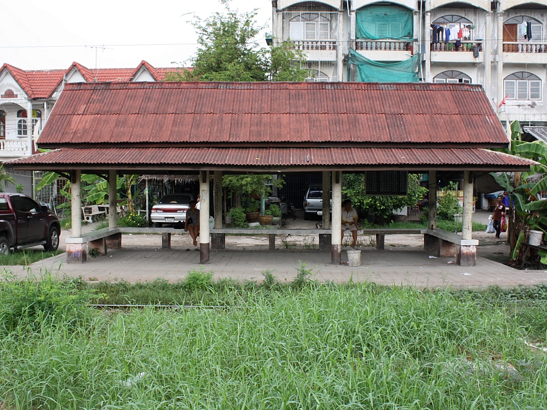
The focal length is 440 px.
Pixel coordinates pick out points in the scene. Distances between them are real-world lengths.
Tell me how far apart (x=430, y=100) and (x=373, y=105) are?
1678 mm

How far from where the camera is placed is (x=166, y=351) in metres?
4.97

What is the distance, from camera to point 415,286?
8.67 metres

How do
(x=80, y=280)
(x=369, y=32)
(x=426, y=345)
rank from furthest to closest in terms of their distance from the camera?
(x=369, y=32) → (x=80, y=280) → (x=426, y=345)

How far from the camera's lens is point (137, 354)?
16.0ft

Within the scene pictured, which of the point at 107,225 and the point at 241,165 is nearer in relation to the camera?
the point at 241,165

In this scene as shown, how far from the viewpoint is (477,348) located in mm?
5493

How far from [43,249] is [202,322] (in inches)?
449

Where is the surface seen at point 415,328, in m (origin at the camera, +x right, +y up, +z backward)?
(1.80, -1.57, -5.51)

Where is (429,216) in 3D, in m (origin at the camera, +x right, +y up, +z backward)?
(4.98, -0.37, -13.86)

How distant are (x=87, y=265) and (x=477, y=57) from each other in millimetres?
23347

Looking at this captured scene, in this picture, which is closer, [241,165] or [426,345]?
[426,345]

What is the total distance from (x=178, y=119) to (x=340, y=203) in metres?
5.01

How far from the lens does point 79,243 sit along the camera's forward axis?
1129 centimetres

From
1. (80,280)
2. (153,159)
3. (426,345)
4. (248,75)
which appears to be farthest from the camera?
(248,75)

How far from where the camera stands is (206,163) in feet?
33.5

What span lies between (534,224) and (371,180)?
4552mm

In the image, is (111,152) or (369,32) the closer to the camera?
(111,152)

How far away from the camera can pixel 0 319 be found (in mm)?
5876

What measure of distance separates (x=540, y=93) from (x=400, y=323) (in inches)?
1014

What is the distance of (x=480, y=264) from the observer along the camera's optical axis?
11.6m

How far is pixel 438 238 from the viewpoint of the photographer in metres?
13.0

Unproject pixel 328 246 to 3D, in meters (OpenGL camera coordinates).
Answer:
(1.77, -1.31, -13.90)
